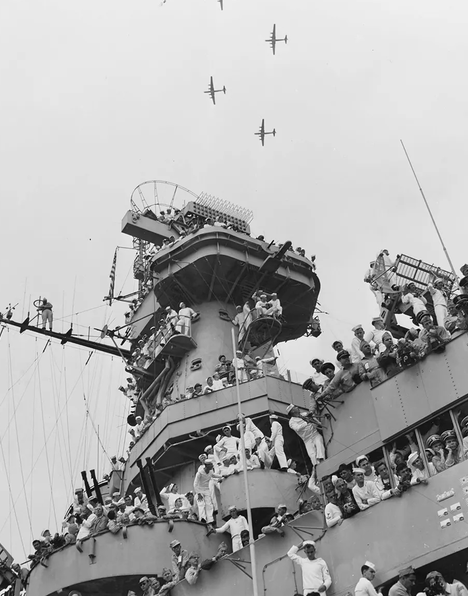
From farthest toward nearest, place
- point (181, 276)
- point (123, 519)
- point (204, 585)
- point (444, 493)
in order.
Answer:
point (181, 276)
point (123, 519)
point (204, 585)
point (444, 493)

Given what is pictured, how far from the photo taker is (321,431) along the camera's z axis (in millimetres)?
16231

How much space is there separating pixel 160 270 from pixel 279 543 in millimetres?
13619

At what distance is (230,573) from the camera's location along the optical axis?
14180 mm

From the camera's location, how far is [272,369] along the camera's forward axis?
2181 centimetres

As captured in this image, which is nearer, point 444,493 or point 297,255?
point 444,493

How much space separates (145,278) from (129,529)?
1440cm

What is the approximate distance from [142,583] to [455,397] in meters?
7.58

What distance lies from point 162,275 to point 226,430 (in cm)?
883

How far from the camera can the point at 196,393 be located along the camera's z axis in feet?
71.3

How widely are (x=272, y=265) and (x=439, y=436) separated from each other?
13560 millimetres

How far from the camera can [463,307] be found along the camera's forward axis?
1288 centimetres

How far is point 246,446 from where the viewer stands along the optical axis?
18.3m

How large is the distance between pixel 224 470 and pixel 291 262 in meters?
10.1

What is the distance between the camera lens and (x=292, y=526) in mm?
13944

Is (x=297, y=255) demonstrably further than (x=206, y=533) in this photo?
Yes

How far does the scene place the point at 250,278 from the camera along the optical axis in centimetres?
2607

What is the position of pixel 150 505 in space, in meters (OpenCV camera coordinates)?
(-2.19, 5.41, 18.85)

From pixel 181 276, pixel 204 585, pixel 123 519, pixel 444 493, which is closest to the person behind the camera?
pixel 444 493

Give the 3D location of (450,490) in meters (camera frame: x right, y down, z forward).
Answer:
(3.55, 3.15, 11.78)

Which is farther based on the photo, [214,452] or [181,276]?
[181,276]

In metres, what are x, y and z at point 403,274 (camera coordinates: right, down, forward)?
(5.08, -0.71, 21.54)

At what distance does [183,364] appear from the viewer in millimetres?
24862
